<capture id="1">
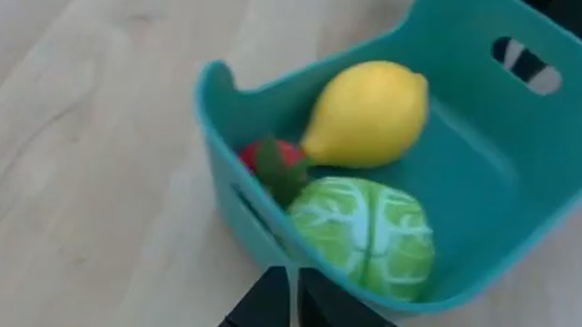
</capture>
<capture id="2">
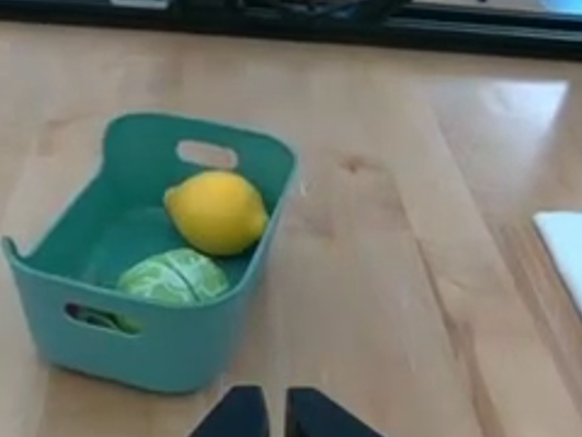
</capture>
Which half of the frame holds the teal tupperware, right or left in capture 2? left
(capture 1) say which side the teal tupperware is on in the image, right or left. right
